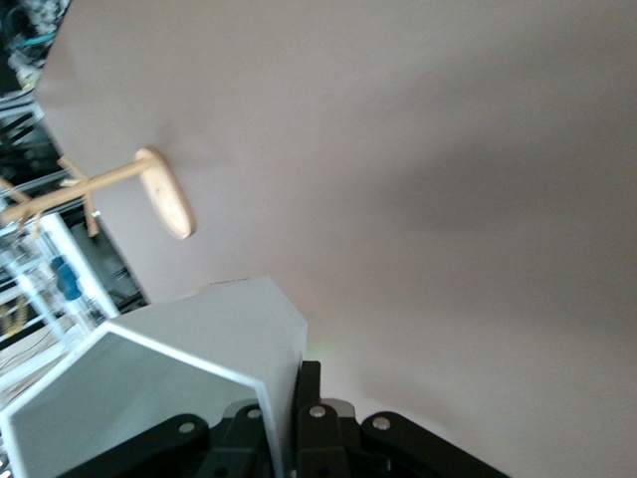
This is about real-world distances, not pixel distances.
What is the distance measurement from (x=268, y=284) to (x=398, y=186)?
26.8 centimetres

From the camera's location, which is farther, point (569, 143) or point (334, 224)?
point (334, 224)

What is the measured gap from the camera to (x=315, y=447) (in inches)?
3.72

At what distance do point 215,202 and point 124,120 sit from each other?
0.31 m

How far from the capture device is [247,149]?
23.21 inches

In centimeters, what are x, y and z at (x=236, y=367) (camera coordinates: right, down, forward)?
(-2.6, 3.9, 11.7)

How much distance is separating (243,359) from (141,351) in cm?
6.5

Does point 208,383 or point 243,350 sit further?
point 208,383

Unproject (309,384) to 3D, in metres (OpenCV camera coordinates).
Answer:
(-0.004, 0.052, 0.137)

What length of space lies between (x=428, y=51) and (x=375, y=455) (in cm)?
33.4

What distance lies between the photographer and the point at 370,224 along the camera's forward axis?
497 millimetres

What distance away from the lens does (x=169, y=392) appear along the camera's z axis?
173 millimetres

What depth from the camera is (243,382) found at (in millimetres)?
115

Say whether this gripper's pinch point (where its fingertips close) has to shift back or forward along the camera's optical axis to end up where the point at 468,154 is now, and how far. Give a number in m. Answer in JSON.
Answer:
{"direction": "forward", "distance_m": 0.199}

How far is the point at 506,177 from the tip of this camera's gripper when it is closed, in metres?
0.28

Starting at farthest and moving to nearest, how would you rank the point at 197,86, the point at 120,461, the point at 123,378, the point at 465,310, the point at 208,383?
1. the point at 197,86
2. the point at 465,310
3. the point at 208,383
4. the point at 123,378
5. the point at 120,461

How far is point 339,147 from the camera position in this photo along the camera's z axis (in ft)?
1.53

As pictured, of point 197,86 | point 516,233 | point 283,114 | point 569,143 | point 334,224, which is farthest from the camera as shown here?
point 197,86

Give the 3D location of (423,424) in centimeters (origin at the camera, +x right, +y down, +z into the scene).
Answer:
(16.8, 30.3, 63.0)

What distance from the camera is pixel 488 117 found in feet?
1.09

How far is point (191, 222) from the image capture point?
32.88 inches

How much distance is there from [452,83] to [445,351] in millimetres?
346

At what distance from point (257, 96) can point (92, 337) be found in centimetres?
44.0

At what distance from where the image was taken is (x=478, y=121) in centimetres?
33.9

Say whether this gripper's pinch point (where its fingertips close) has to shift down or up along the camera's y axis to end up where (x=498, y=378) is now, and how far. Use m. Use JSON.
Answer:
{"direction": "down", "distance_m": 0.115}

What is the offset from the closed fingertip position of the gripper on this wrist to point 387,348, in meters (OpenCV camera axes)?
(0.115, 0.108, 0.436)

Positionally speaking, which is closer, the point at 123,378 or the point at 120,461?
the point at 120,461
